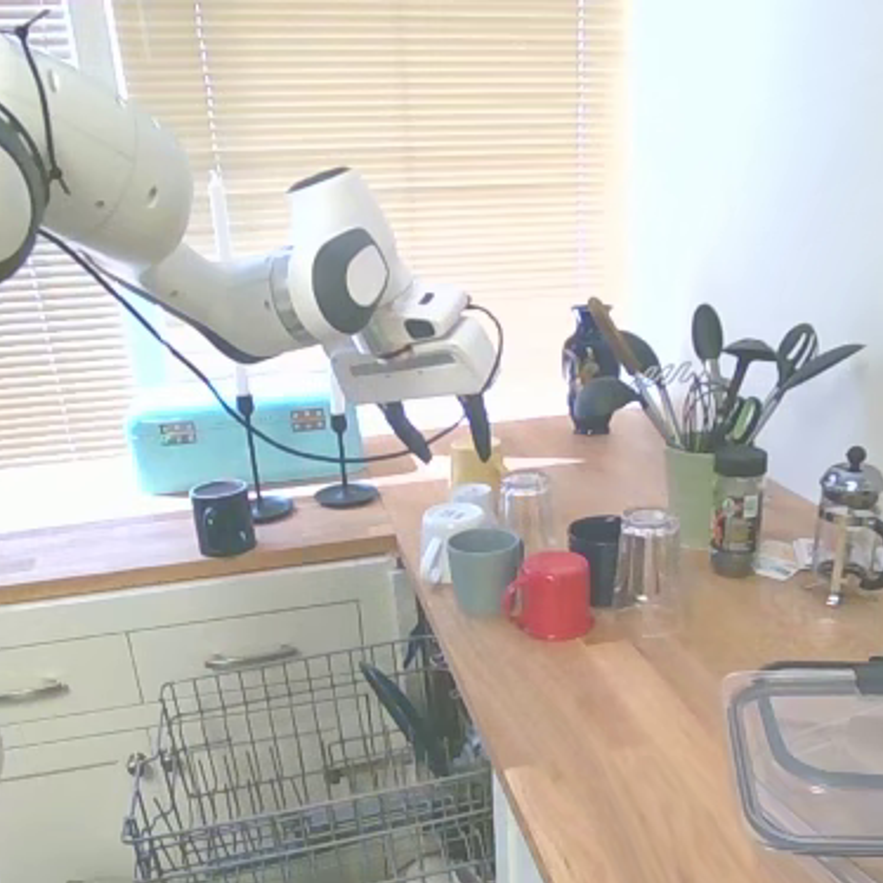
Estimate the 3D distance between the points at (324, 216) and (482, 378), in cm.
22.5
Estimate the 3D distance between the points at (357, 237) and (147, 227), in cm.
24.3
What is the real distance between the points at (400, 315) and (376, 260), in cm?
7.3
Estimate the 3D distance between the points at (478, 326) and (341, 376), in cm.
18.4
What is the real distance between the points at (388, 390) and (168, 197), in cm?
40.4
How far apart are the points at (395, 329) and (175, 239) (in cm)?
29.1
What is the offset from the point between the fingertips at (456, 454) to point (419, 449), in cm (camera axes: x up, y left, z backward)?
0.6, 4.5, -0.5
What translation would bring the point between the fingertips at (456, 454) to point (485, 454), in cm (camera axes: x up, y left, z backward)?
-0.4, -3.2, 3.7
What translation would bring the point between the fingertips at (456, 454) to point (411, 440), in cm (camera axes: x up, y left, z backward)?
1.7, 5.3, 0.1
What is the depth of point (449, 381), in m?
0.990
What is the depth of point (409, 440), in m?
1.095
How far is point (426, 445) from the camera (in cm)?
111.0
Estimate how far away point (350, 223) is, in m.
0.875
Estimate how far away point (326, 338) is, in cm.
87.3
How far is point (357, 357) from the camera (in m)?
1.023
